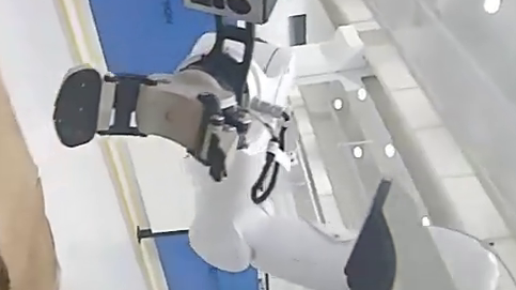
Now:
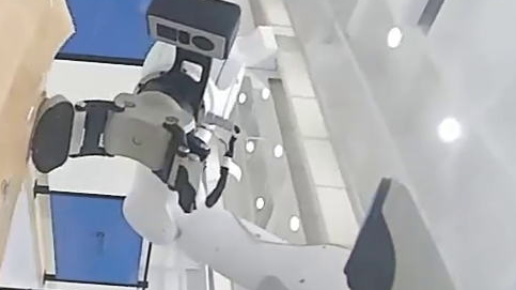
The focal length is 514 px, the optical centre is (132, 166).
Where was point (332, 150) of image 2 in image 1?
[447, 138]
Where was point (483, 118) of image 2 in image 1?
out of view
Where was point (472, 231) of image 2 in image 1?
out of view
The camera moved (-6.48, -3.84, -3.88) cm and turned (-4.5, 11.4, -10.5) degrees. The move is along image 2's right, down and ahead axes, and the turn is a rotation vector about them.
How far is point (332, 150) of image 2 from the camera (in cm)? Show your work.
Same point in image 1: (447, 138)
Lens distortion: too large to triangulate
Depth ≈ 642.3 cm
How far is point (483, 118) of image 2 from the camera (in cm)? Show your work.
Same point in image 1: out of view, so can't triangulate
Depth ≈ 475.8 cm
